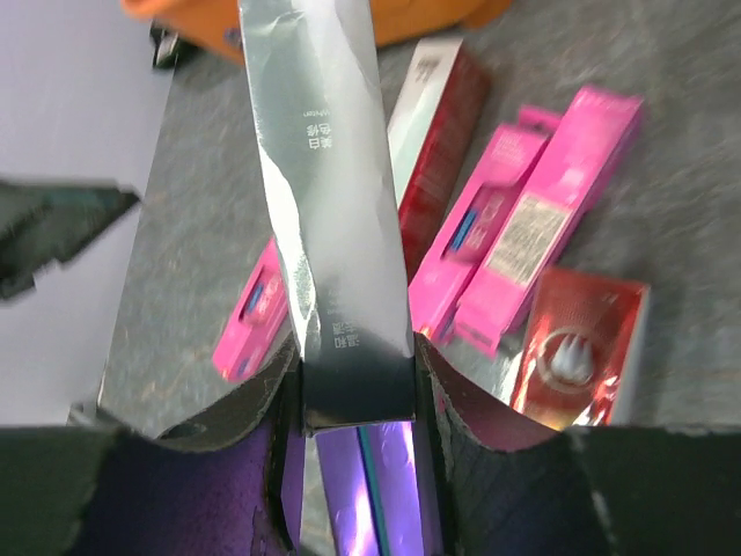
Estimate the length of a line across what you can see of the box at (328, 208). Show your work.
Real size ≈ 3.5 cm
Opposite edges: (269, 217), (394, 200)
Size in pixels = √((394 - 269)² + (217 - 200)²) = 126 px
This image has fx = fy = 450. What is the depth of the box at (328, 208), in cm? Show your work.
Depth = focal length · real size / size in pixels = 450 · 3.5 / 126 = 12.5 cm
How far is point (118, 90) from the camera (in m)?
0.729
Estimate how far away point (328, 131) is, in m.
0.125
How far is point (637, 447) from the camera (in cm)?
3.3
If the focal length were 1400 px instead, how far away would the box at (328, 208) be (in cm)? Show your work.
Depth = focal length · real size / size in pixels = 1400 · 3.5 / 126 = 38.9 cm
